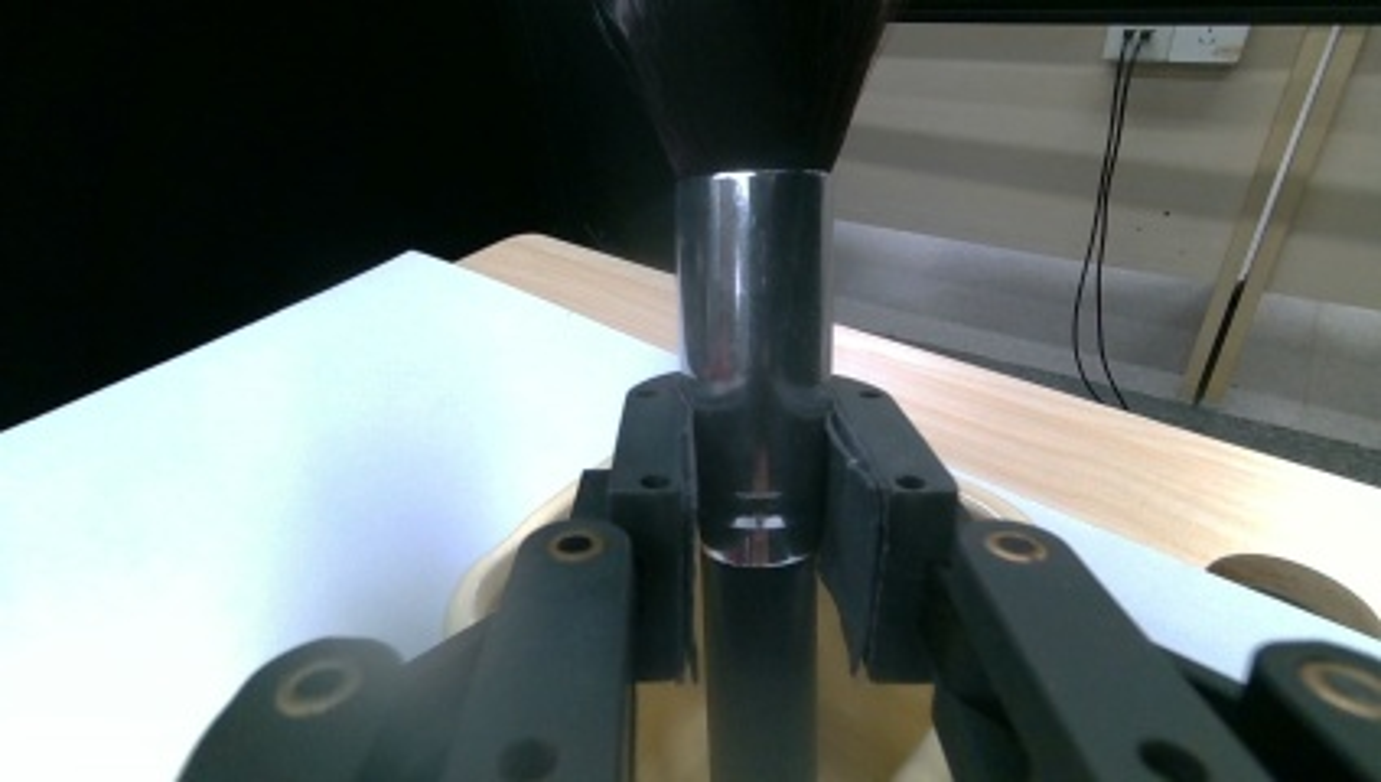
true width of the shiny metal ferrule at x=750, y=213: 18 mm.
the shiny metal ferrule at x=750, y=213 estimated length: 48 mm.
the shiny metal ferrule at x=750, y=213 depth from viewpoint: 82 mm.
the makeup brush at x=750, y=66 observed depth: 76 mm.
